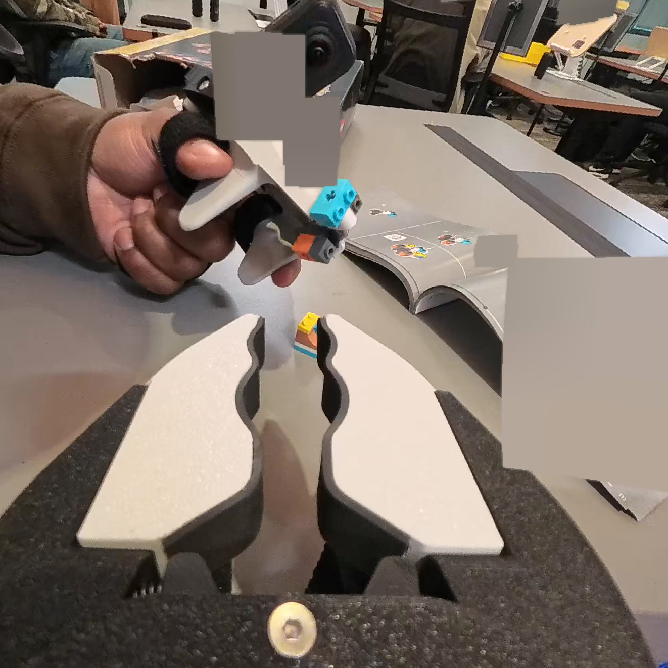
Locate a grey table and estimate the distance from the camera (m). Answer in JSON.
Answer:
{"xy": [17, 359], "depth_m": 0.205}

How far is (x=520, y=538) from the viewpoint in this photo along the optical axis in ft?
0.222

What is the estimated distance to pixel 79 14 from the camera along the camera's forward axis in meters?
1.566

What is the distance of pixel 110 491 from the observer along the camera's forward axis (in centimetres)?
6.6

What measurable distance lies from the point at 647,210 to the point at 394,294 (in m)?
0.453

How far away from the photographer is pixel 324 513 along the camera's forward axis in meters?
0.075

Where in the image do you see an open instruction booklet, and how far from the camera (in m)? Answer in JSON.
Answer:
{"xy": [427, 264], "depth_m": 0.321}

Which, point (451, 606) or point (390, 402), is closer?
point (451, 606)

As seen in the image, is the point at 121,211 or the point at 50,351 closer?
the point at 50,351

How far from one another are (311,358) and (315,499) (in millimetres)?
91

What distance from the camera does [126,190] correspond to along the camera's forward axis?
0.758 ft

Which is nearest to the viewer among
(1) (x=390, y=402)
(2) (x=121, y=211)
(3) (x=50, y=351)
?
(1) (x=390, y=402)

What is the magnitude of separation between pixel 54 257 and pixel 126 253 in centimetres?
9.3

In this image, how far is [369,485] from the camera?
73mm

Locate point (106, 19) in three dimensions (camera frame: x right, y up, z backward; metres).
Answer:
(-1.294, 1.774, -2.229)

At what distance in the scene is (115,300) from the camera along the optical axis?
0.835 ft

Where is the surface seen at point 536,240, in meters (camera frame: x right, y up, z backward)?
(0.205, 0.095, -0.447)

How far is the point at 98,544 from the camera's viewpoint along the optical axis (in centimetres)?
5.8
